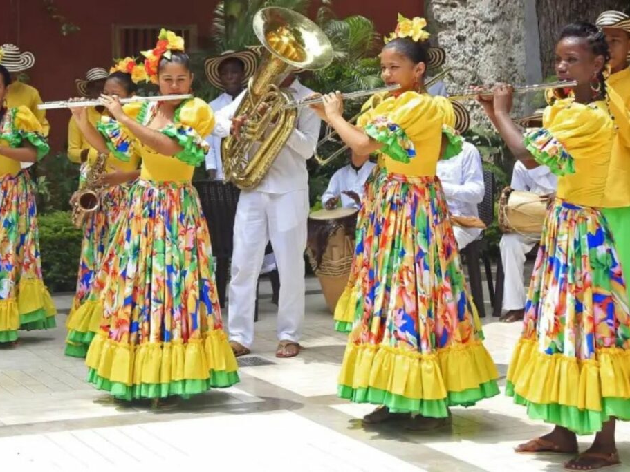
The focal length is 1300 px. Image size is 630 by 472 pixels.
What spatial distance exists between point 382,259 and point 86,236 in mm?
3485

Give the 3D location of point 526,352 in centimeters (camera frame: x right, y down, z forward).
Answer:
(101, 56, 623)

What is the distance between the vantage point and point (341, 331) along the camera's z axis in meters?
8.73

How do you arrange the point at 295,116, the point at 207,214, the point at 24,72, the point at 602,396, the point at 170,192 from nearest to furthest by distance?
the point at 602,396 < the point at 170,192 < the point at 295,116 < the point at 207,214 < the point at 24,72

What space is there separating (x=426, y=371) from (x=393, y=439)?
15.9 inches

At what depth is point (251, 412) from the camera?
741cm

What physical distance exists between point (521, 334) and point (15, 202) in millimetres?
4677

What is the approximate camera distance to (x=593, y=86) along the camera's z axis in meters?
6.15

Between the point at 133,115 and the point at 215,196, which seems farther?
the point at 215,196

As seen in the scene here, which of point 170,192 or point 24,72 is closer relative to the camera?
point 170,192

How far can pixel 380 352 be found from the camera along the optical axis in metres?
6.78

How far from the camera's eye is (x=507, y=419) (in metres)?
7.17

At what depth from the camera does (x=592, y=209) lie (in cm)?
612

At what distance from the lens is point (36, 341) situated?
32.5 ft

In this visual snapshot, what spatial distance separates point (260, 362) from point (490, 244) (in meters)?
5.07

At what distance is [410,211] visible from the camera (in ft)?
22.4

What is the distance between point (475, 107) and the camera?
15503mm

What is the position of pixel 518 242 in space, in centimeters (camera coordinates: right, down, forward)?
(167, 6, 1067)

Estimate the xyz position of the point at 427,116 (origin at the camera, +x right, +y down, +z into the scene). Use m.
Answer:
(0.58, -0.62, 6.77)

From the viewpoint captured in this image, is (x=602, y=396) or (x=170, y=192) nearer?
(x=602, y=396)

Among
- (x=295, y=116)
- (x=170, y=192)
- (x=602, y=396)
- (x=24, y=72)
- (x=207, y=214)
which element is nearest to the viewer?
(x=602, y=396)

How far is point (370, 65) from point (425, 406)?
345 inches

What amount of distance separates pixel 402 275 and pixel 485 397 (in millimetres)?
811
